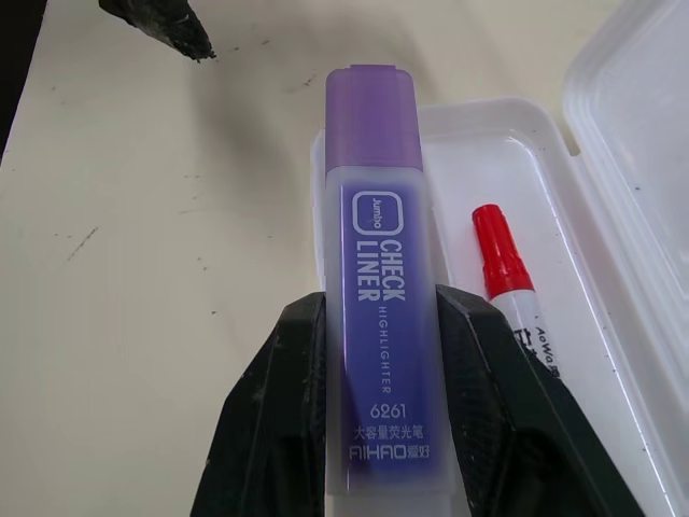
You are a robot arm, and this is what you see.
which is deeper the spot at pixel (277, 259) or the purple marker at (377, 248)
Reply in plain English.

For the spot at pixel (277, 259) versus the purple marker at (377, 248), the deeper object is the spot at pixel (277, 259).

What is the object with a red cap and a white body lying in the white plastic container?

It is a marker pen.

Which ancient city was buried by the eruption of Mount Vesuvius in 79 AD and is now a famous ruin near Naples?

Pompeii

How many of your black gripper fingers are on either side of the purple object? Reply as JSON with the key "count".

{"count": 2}

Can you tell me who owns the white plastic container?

Can't tell from the photo.

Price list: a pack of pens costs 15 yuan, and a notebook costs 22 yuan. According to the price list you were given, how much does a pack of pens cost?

A pack of pens costs 15 yuan.

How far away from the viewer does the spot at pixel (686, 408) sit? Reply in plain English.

The spot at pixel (686, 408) sits 11.5cm from the camera.

